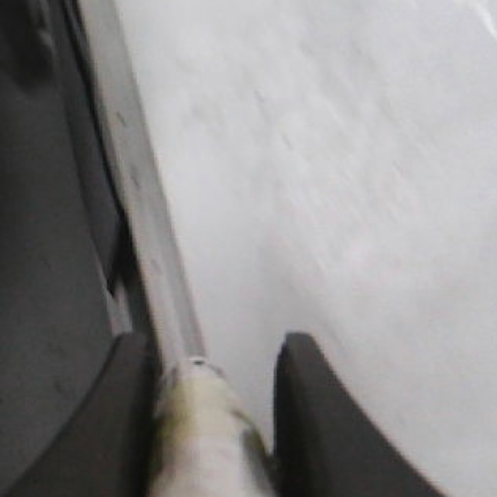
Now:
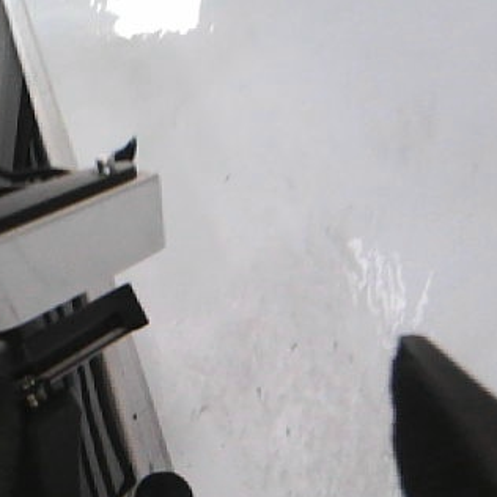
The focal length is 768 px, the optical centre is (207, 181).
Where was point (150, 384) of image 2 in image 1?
[139, 84]
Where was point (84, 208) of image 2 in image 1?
moved
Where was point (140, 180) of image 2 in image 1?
moved
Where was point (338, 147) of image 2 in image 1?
out of view
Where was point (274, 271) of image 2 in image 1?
out of view
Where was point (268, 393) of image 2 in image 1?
[267, 97]
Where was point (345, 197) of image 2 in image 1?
out of view
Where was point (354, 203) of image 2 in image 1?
out of view
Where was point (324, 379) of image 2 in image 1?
[333, 82]
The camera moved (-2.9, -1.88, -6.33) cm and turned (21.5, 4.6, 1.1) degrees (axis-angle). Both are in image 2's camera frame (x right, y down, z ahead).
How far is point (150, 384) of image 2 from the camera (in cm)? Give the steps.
In image 1: (139, 84)
Lens distortion: small
Corrected for the turn = (139, 84) rotated by (-21.5, -4.6, -1.1) degrees = (74, 379)
Parallax in x = 74 - 150 = -76 px
Pixels from centre = 74 - 207 = -133 px
Depth = (focal length * move right - pixels from centre * move ahead) / parallax = (768 * (-2.9) - (-133) * (-6.33)) / (-76) = (-2227.2 - 841.89) / (-76) = -3069.09 / (-76) = 40.4 cm
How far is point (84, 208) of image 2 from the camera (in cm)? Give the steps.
In image 1: it moved, so can't triangulate
Depth by eye ≈ 19.8 cm
